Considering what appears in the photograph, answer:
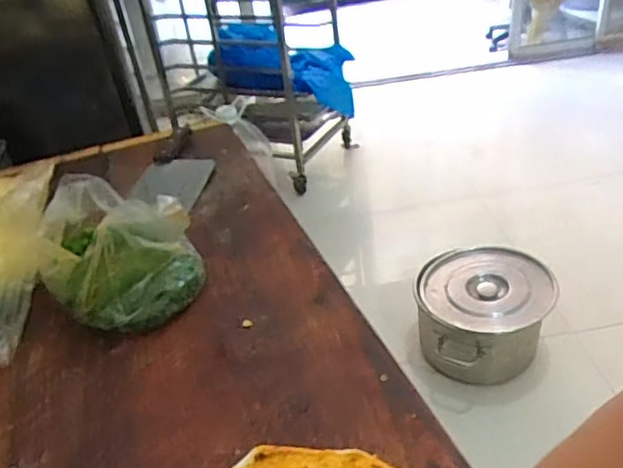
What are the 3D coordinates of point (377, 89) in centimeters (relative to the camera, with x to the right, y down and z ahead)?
(31.2, -68.1, 271.4)

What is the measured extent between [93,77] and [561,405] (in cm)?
155.3

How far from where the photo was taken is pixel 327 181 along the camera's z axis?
7.805 feet

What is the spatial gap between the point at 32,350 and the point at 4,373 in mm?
37

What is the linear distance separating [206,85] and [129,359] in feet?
5.15

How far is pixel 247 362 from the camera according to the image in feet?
2.10

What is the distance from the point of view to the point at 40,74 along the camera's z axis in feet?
5.51

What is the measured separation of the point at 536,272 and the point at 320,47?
1.27 meters

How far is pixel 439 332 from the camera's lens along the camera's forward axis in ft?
4.78

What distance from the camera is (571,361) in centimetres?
153.9

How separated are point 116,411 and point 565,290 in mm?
1497

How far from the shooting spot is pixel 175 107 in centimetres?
230.5

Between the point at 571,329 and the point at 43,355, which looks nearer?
the point at 43,355

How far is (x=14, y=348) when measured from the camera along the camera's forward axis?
0.68 m

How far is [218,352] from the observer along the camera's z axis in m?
0.66

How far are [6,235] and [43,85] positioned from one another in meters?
1.17

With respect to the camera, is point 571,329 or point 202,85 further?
point 202,85

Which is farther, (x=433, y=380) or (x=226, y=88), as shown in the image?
(x=226, y=88)

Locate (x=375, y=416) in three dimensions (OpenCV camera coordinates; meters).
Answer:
(0.063, 0.178, 0.562)

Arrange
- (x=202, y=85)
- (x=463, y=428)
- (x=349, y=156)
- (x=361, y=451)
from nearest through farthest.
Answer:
(x=361, y=451) → (x=463, y=428) → (x=202, y=85) → (x=349, y=156)

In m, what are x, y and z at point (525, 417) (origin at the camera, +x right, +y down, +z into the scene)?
(0.544, 0.467, 1.446)

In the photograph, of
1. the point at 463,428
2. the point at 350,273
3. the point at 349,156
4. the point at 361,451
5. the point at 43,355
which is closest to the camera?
the point at 361,451

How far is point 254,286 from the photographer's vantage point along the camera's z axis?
0.75 m
